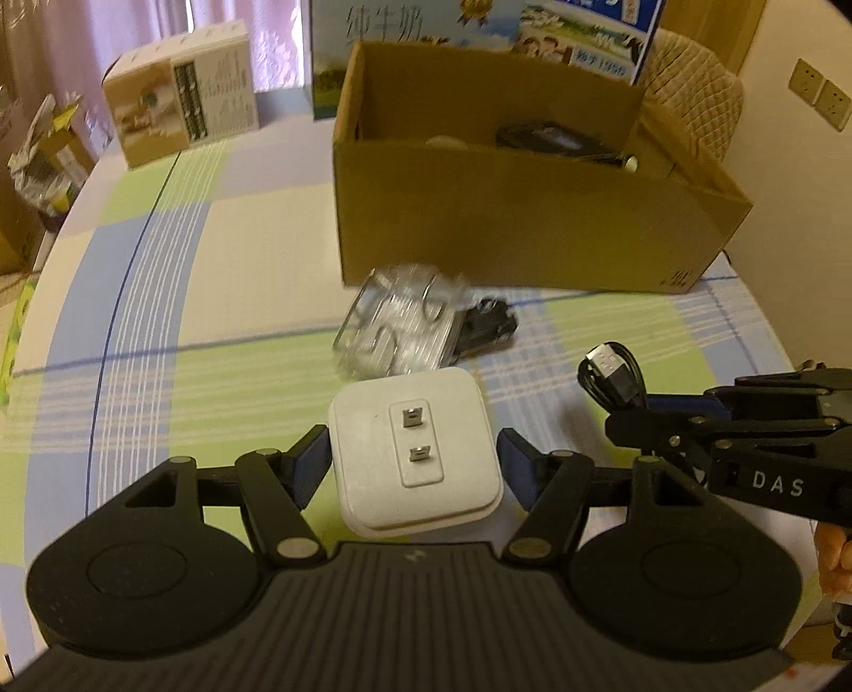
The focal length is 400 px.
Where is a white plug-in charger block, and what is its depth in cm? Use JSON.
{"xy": [412, 443], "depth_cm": 13.2}
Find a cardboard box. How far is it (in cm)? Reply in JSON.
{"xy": [483, 212], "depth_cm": 24.1}
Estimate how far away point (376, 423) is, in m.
0.14
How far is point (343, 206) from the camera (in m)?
0.23
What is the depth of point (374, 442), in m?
0.13
